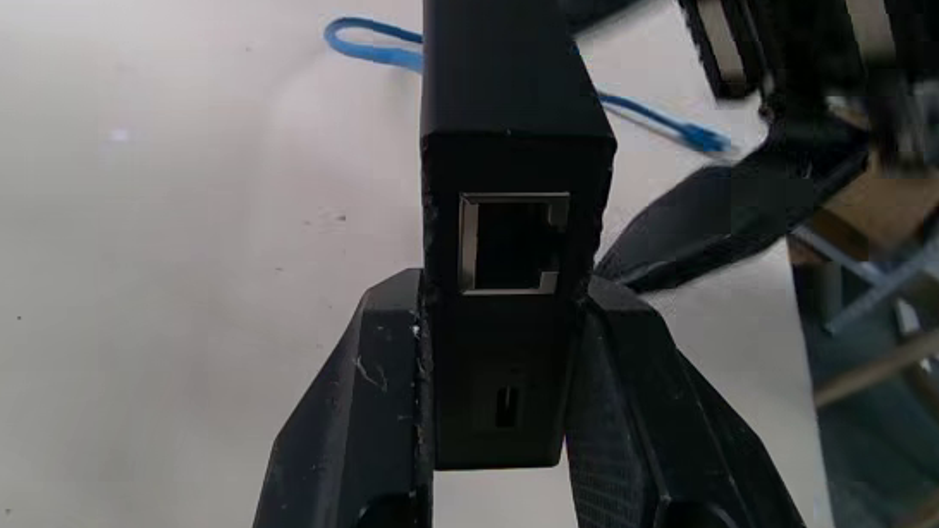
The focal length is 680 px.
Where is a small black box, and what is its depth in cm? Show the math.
Position in the image: (518, 143)
Endpoints: (423, 224), (601, 224)
Size in pixels = 601 - 423 = 178 px
Actual size ≈ 2.0 cm
Distance = focal length × actual size / size in pixels = 680 × 2.0 / 178 = 7.6 cm
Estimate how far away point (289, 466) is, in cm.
6.4
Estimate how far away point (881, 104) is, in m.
0.14
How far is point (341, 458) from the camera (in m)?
0.06
